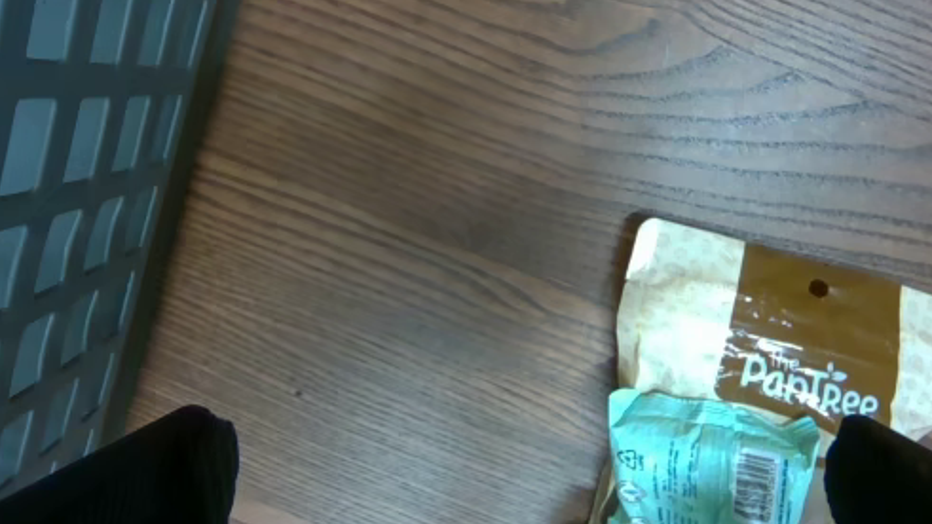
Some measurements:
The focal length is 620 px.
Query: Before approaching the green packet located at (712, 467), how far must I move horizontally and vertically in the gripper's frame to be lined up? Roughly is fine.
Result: The gripper should go 7 cm to the right and 11 cm down.
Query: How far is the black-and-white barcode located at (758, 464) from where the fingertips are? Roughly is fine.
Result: About 17 cm straight-line.
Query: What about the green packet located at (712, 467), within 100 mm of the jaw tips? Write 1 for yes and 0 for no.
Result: 0
